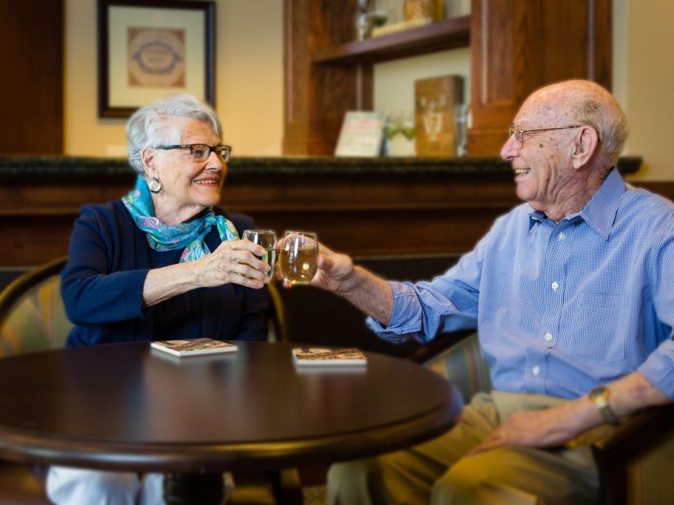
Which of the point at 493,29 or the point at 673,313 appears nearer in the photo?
the point at 673,313

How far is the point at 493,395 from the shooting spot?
80.1 inches

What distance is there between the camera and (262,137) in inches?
222

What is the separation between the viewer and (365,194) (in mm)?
2996

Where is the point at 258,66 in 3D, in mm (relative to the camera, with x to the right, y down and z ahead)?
(-489, -1161, 5582)

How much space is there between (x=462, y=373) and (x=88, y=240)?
3.17 feet

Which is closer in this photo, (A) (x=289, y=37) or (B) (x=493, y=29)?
(B) (x=493, y=29)

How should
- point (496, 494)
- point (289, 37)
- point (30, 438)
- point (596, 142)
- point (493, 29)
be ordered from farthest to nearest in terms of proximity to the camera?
point (289, 37), point (493, 29), point (596, 142), point (496, 494), point (30, 438)

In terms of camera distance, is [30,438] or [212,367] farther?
[212,367]

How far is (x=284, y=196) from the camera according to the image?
9.44ft

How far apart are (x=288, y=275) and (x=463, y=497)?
53cm

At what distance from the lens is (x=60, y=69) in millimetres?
5167

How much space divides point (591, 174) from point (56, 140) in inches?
153

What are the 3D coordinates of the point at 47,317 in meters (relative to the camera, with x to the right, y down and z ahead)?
(-0.72, 0.16, 2.24)

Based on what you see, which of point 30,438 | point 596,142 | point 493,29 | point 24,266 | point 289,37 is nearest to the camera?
point 30,438

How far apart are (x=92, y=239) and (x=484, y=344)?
92 cm

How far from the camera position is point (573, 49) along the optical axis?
10.8 ft

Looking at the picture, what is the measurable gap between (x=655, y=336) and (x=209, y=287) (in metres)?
0.97

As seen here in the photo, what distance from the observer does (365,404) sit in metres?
1.40

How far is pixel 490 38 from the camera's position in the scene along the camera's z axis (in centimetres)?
334

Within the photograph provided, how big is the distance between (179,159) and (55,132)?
11.0ft

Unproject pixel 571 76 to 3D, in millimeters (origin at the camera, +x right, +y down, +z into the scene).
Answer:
(858, -644, 3280)

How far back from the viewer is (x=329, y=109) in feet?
16.6
